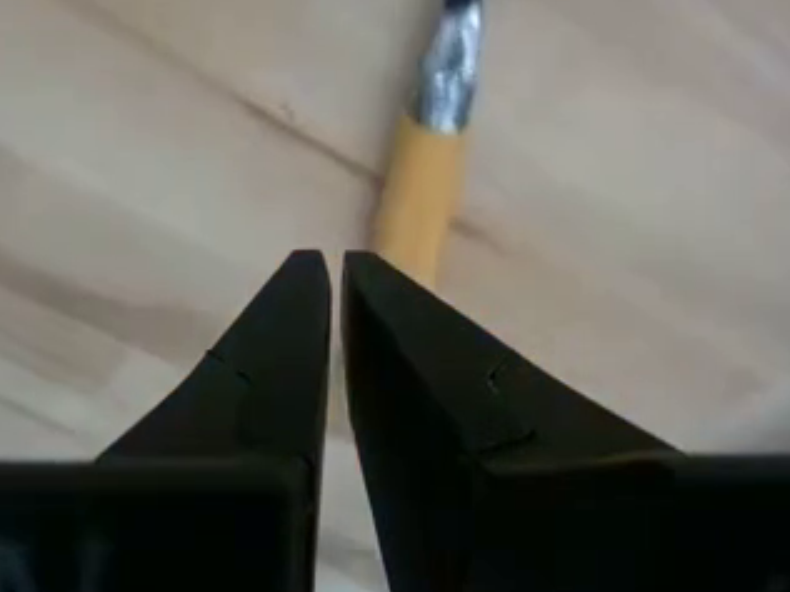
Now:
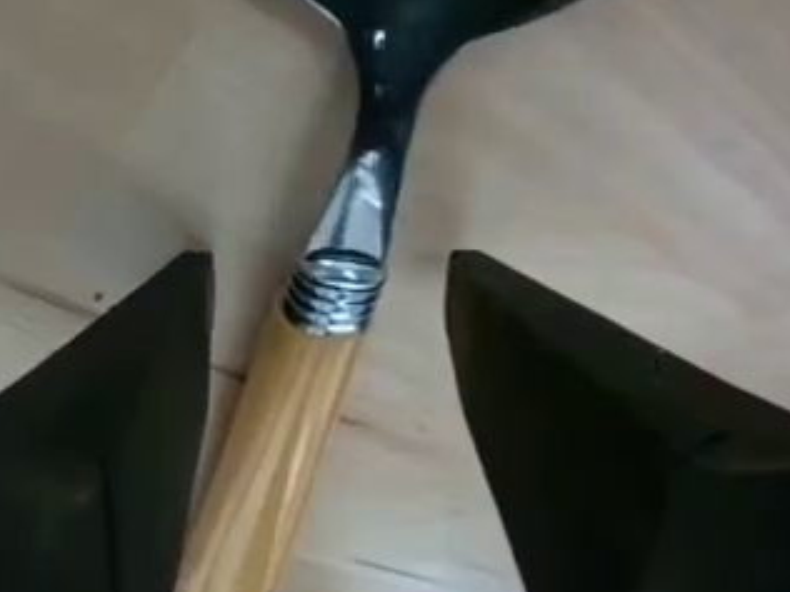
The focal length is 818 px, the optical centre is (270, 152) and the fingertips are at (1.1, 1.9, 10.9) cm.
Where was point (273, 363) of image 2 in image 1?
[405, 158]
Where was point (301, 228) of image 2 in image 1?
[420, 69]
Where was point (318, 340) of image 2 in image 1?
[433, 138]
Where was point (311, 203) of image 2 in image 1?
[423, 43]
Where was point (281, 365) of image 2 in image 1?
[410, 159]
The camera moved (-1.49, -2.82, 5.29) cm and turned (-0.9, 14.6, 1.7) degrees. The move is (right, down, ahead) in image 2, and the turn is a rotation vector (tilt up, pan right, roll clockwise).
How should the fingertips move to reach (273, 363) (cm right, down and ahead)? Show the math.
In image 1: (405, 158)
Lens distortion: small
With the camera's turn undone = (405, 158) rotated by (0.9, -14.6, -1.7) degrees = (195, 144)
Shift in y = 144 - 363 = -219 px
Pixels from centre = 144 - 152 = -8 px
Depth = (focal length * move down - pixels from centre * move ahead) / shift = (818 * (-2.82) - (-8) * 5.29) / (-219) = (-2306.76 - (-42.32)) / (-219) = -2264.44 / (-219) = 10.3 cm
Right of the camera = (x - centre x) * depth / focal length = (273 - 270) * 10.3 / 818 = 0.0 cm
Down from the camera = (y - centre y) * depth / focal length = (363 - 152) * 10.3 / 818 = 2.7 cm
From the fingertips = (right, down, depth) - fingertips = (0.0, 2.7, 10.3) - (1.1, 1.9, 10.9) = (-1.1, 0.8, -0.6) cm
Between the fingers? yes
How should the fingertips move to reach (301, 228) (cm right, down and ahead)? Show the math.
In image 1: (420, 69)
Lens distortion: small
With the camera's turn undone = (420, 69) rotated by (0.9, -14.6, -1.7) degrees = (207, 56)
Shift in y = 56 - 228 = -172 px
Pixels from centre = 56 - 152 = -96 px
Depth = (focal length * move down - pixels from centre * move ahead) / shift = (818 * (-2.82) - (-96) * 5.29) / (-172) = (-2306.76 - (-507.84)) / (-172) = -1798.92 / (-172) = 10.5 cm
Right of the camera = (x - centre x) * depth / focal length = (301 - 270) * 10.5 / 818 = 0.4 cm
Down from the camera = (y - centre y) * depth / focal length = (228 - 152) * 10.5 / 818 = 1.0 cm
From the fingertips = (right, down, depth) - fingertips = (0.4, 1.0, 10.5) - (1.1, 1.9, 10.9) = (-0.7, -0.9, -0.4) cm
Between the fingers? yes
